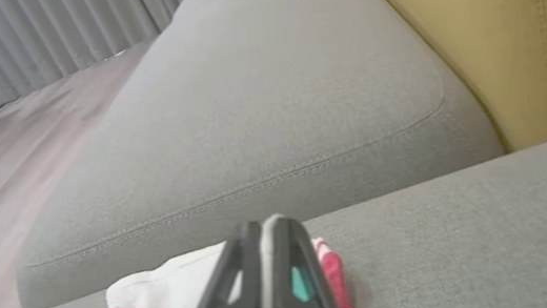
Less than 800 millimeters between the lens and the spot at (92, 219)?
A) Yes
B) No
A
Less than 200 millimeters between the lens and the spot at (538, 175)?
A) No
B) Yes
A
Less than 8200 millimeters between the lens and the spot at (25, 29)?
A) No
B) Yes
B
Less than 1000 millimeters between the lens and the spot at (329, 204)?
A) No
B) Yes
B
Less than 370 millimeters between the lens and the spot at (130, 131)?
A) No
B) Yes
A
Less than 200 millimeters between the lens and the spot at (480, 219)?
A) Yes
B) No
B
